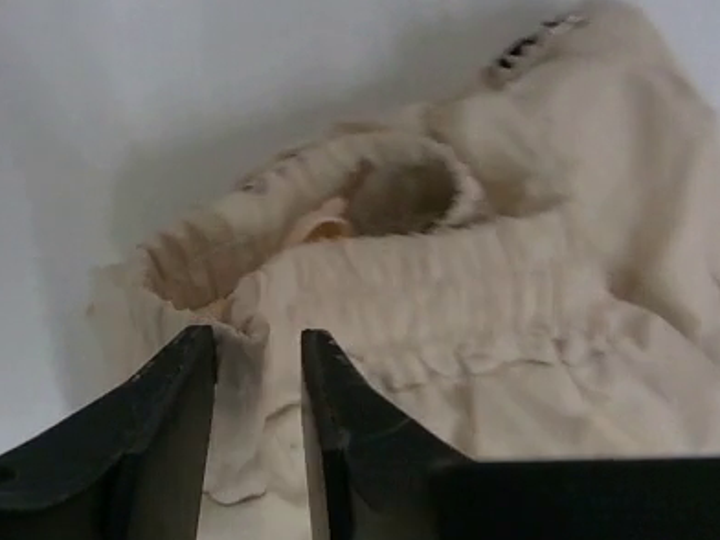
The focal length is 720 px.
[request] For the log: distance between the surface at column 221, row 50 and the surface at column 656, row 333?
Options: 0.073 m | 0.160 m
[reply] 0.160 m
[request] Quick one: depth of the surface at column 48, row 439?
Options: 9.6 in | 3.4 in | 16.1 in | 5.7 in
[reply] 3.4 in
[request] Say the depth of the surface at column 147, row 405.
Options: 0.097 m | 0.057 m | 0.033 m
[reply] 0.097 m
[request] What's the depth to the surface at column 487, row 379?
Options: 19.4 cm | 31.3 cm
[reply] 19.4 cm
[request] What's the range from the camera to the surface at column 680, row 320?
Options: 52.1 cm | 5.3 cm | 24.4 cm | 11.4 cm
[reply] 24.4 cm
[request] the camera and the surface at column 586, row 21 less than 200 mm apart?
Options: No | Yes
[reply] No
